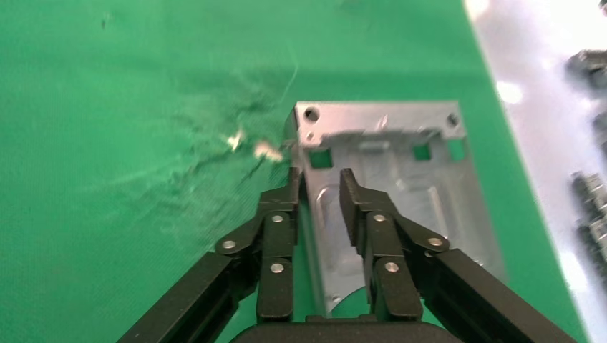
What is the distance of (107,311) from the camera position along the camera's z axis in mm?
134

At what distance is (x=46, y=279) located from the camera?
0.130 meters

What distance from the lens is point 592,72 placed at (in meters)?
0.451

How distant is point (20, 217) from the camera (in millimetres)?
132

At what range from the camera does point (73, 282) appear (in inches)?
5.22
